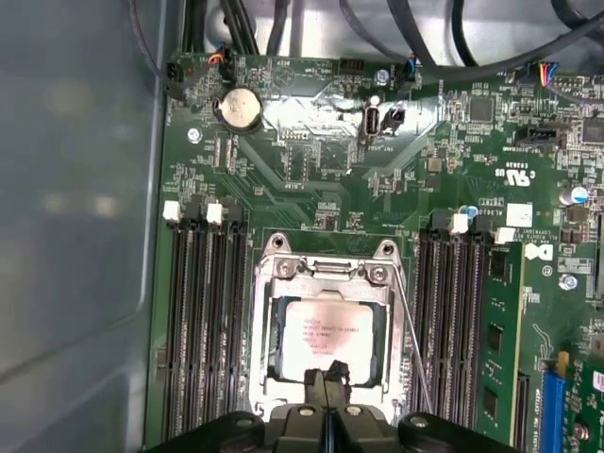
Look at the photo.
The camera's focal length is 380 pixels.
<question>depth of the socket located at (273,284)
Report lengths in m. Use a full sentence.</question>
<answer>In this image, the depth of the socket located at (273,284) is roughly 0.188 m.</answer>
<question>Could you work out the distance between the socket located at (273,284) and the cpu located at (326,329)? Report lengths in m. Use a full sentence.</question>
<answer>The distance of the socket located at (273,284) from the cpu located at (326,329) is about 0.034 m.</answer>
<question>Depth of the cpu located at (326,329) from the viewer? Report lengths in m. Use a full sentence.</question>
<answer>The photo places the cpu located at (326,329) at a depth of 0.185 m.</answer>
